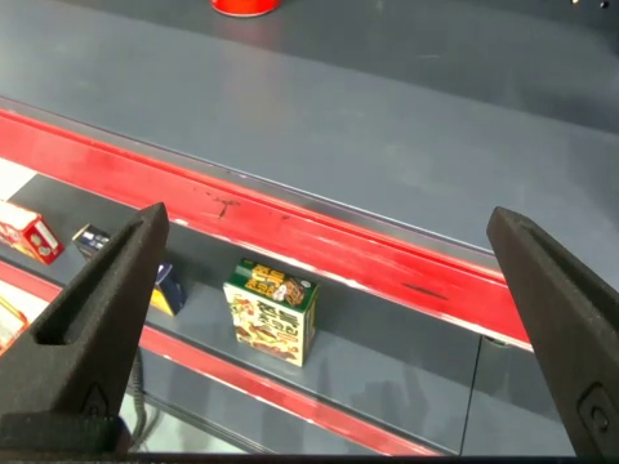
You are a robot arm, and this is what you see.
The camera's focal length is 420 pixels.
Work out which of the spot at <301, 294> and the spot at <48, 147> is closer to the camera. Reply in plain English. Looks like the spot at <48, 147>.
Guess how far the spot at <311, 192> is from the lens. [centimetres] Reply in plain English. Around 28.2 cm.
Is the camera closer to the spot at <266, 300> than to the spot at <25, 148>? Nope.
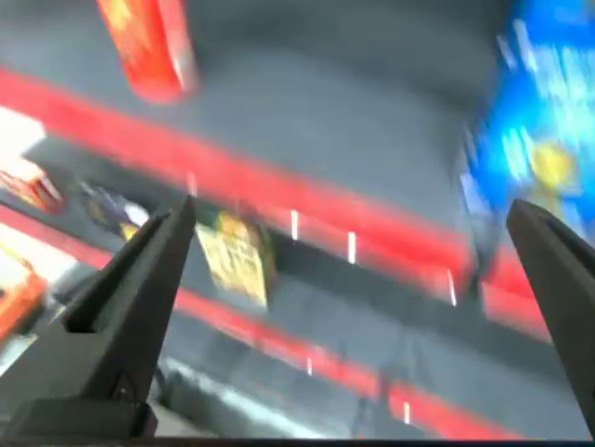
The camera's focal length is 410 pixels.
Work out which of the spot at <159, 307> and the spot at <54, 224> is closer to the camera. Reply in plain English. Looks like the spot at <159, 307>.
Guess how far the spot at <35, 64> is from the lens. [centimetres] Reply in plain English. Around 41.6 cm.
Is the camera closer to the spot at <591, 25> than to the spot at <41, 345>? Nope.
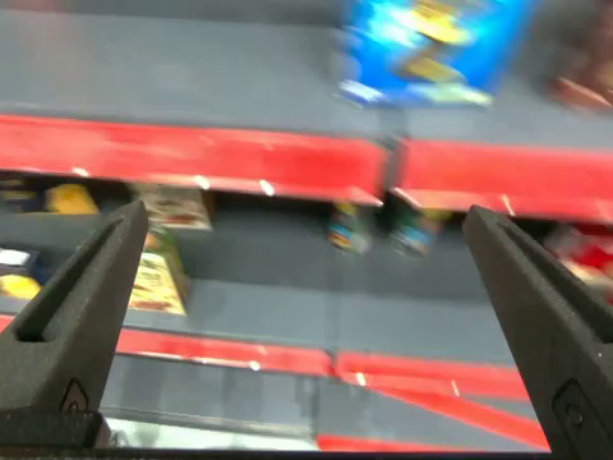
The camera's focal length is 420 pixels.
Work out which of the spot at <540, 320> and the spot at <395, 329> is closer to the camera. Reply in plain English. Looks like the spot at <540, 320>.
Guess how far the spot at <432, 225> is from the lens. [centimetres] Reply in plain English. Around 63.2 cm.
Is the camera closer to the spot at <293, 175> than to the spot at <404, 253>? Yep.
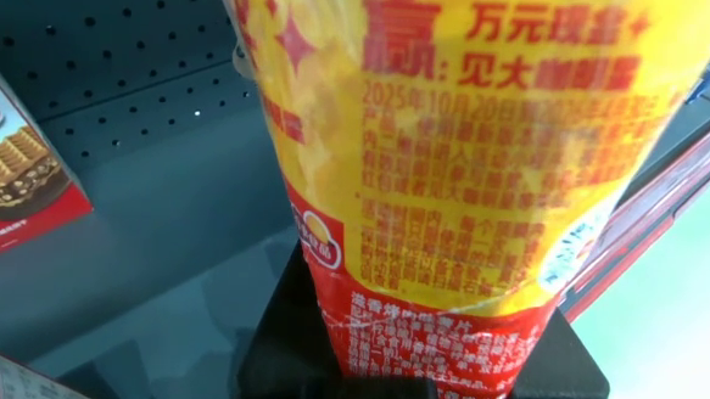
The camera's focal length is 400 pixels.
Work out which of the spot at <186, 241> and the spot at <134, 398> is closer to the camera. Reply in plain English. Looks like the spot at <134, 398>.
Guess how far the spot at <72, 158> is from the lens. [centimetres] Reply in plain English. Around 31.1 cm.
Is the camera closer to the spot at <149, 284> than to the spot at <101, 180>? Yep.
